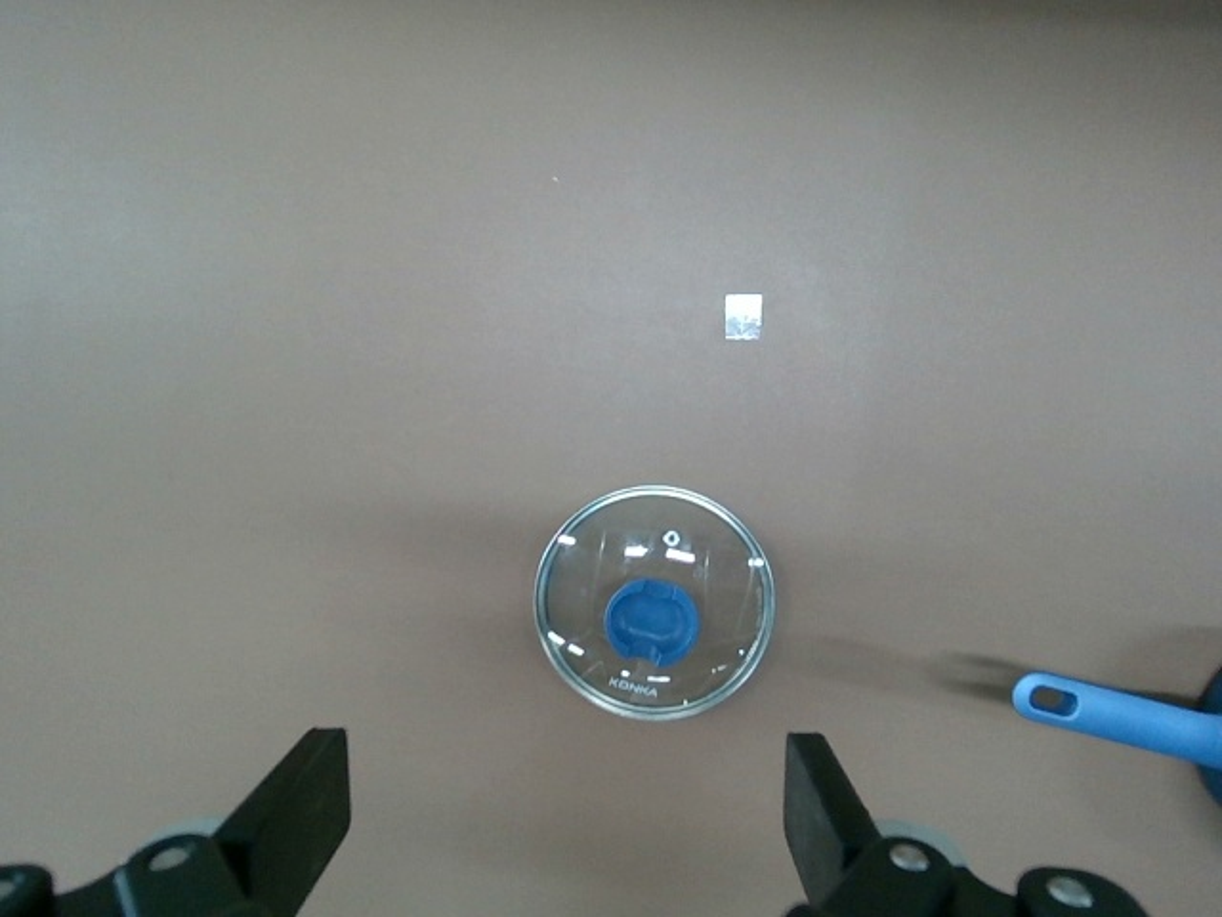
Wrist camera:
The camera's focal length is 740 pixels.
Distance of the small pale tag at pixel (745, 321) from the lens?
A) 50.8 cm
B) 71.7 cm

A)

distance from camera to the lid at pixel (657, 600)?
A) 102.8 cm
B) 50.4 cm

B)

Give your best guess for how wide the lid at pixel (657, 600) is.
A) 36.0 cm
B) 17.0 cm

B)

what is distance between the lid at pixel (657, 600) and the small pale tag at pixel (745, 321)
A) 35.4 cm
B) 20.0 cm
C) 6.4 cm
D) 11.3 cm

B)

